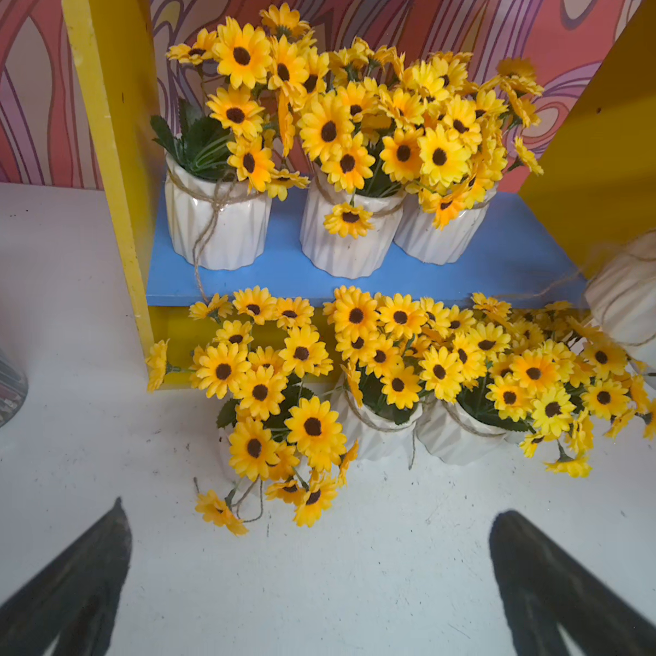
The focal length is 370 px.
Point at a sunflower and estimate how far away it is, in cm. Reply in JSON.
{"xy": [241, 48], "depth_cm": 22.2}
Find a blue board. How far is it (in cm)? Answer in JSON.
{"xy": [511, 263], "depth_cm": 42.4}
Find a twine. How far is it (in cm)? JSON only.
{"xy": [220, 201], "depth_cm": 27.9}
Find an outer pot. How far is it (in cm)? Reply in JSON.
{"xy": [234, 247], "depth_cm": 31.3}
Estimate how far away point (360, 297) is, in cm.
28.1
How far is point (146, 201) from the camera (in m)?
0.30
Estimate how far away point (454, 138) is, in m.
0.24
